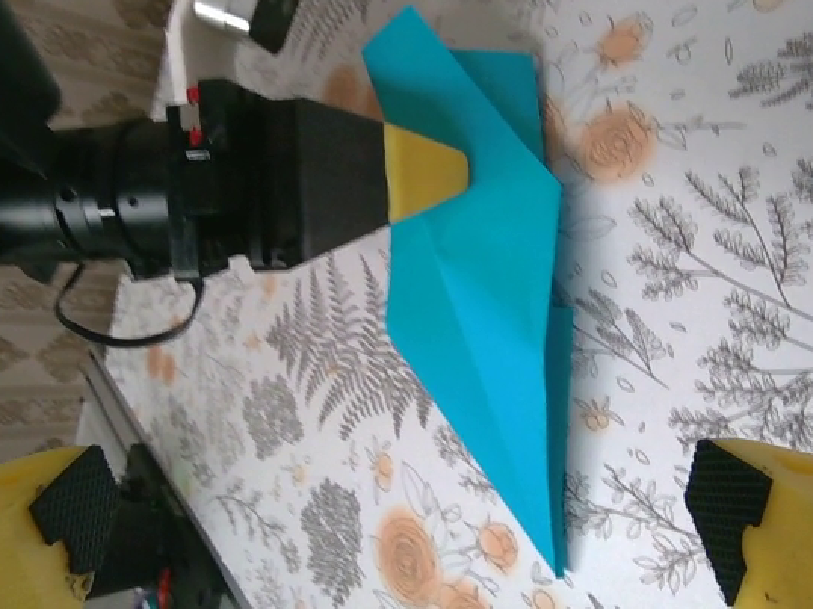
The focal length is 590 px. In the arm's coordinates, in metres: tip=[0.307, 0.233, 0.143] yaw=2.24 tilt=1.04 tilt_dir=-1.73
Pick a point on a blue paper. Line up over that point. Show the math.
Blue paper: at (473, 322)
Spot straight below the gripper: (730, 427)
Error right in the image ≈ -0.074 m
Error up in the image ≈ 0.038 m
Image right, in the arm's axes = (cos(yaw), sin(yaw)) = (cos(2.24), sin(2.24)) = (-0.620, 0.784)
Image up, in the arm's axes = (-sin(yaw), cos(yaw)) = (-0.784, -0.620)
Move = error right · image right + error up · image up = -0.074 · (-0.620, 0.784) + 0.038 · (-0.784, -0.620) = (0.016, -0.082) m
New position = tip + move = (0.307, 0.233) + (0.016, -0.082) = (0.323, 0.151) m
Distance to move = √(0.016² + (-0.082)²) = 0.084 m
Lined up to begin with (within 0.02 m)? 0.084 ≥ 0.02, so no
